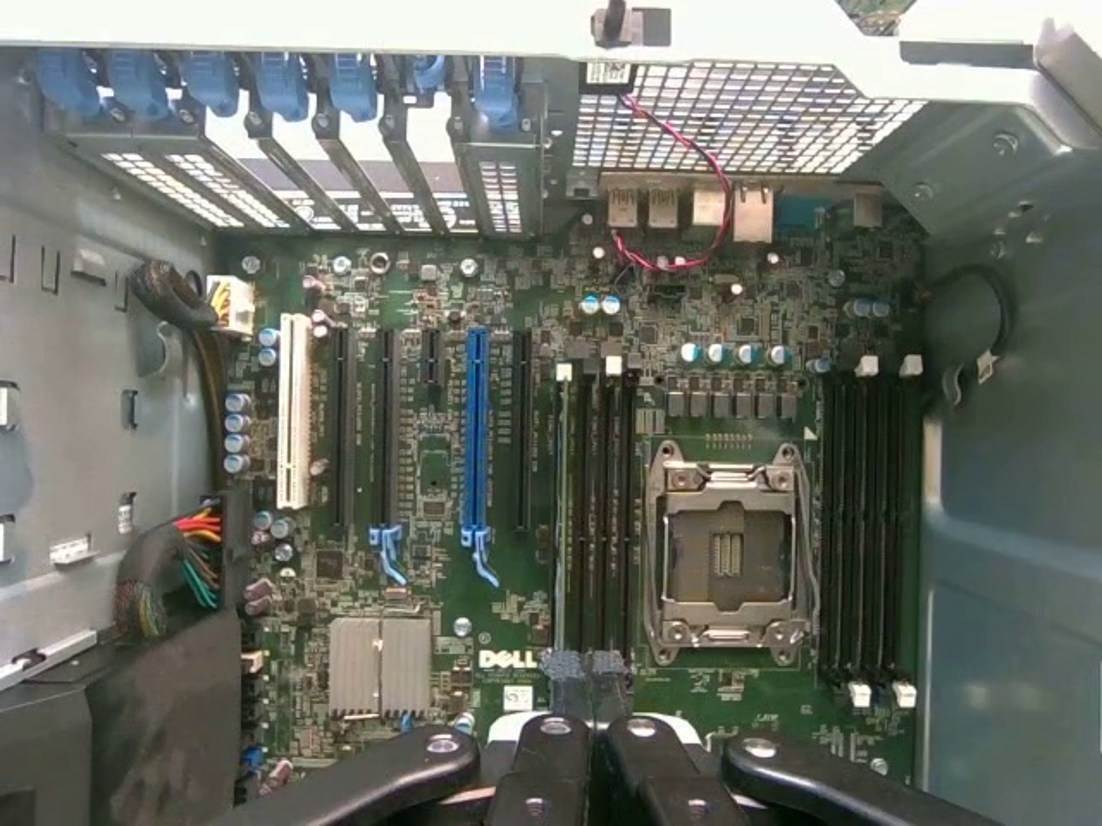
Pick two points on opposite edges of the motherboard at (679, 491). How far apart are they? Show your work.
Actual size ≈ 30.8 cm
Edge pixels: (252, 485), (915, 495)
Size in pixels = √((915 - 252)² + (495 - 485)²) = 663 px
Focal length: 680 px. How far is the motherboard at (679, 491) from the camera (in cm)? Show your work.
Depth = focal length · actual size / size in pixels = 680 · 30.8 / 663 = 31.6 cm
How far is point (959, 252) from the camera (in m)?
0.288
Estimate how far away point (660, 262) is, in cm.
30.4
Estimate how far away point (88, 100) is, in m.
0.198
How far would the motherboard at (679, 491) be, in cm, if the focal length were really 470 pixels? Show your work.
Depth = focal length · actual size / size in pixels = 470 · 30.8 / 663 = 21.8 cm
